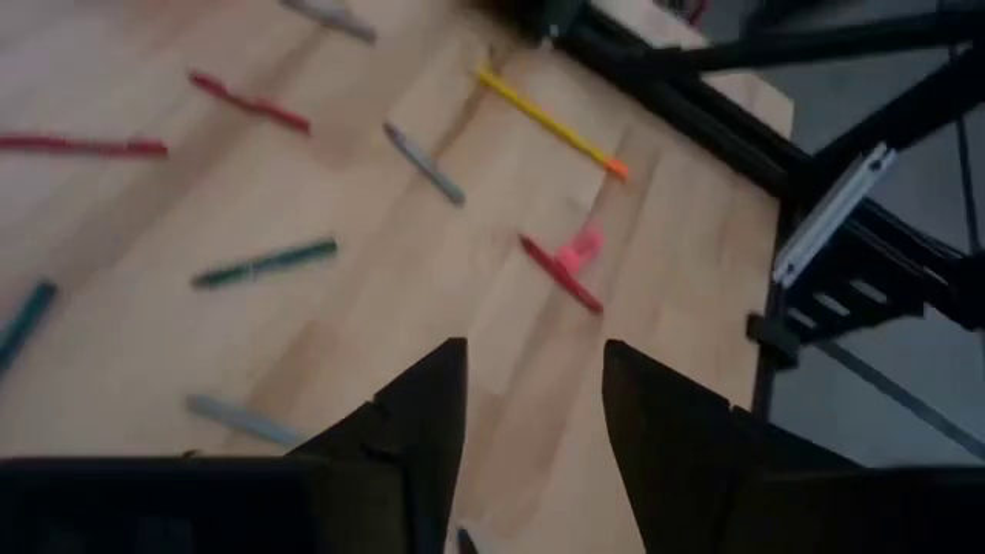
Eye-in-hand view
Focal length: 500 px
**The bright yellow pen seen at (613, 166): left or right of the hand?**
Going by the photo, right.

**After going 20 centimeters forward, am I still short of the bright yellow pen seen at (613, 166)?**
Yep.

